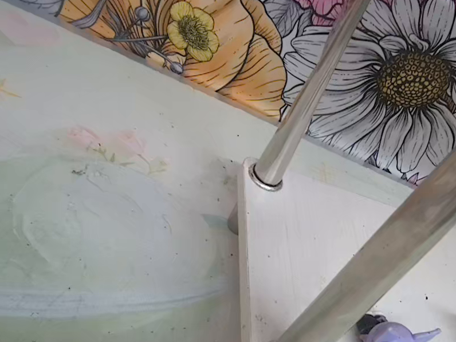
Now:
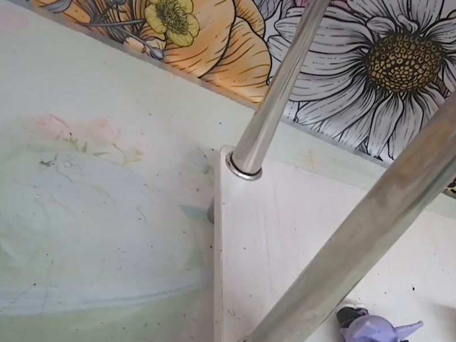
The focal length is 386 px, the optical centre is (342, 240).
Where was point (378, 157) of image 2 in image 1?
[387, 169]
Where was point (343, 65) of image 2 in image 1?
[355, 81]
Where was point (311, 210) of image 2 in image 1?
[329, 220]
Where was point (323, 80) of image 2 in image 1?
[336, 95]
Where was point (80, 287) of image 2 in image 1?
[111, 292]
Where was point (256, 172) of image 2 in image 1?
[278, 183]
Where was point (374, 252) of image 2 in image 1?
[408, 260]
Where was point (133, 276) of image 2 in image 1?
[160, 282]
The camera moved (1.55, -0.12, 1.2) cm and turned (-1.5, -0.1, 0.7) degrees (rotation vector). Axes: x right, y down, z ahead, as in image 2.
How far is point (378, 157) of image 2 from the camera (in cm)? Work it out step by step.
Same point in image 1: (387, 169)
Lens distortion: small, but non-square pixels can throw off triangulation
Depth ≈ 63.4 cm
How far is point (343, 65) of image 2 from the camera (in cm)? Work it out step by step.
Same point in image 1: (355, 81)
Lens distortion: small, but non-square pixels can throw off triangulation
Depth ≈ 51.2 cm
